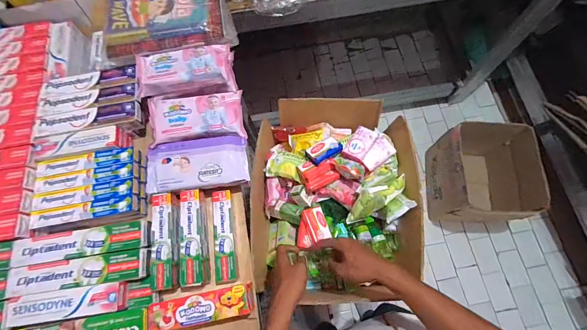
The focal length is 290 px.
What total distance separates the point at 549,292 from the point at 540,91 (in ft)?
2.782

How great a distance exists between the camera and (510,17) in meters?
1.193

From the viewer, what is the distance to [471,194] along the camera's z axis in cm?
142.8

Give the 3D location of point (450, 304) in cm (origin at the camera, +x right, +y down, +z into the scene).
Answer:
(21.9, 19.4, 40.3)

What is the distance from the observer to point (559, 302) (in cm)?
120.3

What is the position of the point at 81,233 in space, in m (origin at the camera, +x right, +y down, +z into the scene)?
(-0.373, 0.121, 0.507)

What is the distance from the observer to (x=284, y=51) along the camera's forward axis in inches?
61.54

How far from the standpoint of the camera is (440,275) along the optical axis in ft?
4.092

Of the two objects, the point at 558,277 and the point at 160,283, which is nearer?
the point at 160,283

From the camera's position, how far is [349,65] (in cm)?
162.0

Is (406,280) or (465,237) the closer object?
(406,280)

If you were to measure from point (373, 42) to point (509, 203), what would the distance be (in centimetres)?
105.0

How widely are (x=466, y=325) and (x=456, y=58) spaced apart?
1.452 m

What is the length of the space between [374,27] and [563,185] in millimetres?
1155

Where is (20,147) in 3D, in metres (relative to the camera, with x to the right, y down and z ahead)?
(-0.539, -0.035, 0.568)

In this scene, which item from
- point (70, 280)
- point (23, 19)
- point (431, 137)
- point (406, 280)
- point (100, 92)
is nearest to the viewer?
point (406, 280)

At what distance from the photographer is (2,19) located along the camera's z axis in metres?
0.715

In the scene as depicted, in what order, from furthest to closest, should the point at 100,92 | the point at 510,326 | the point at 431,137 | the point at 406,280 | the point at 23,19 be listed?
the point at 431,137
the point at 510,326
the point at 23,19
the point at 100,92
the point at 406,280

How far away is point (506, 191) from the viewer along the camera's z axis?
4.081 ft

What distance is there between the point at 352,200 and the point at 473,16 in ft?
4.046

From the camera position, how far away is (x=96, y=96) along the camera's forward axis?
2.001 feet

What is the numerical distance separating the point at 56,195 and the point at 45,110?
186mm

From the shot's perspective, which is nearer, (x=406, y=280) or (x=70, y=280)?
(x=406, y=280)
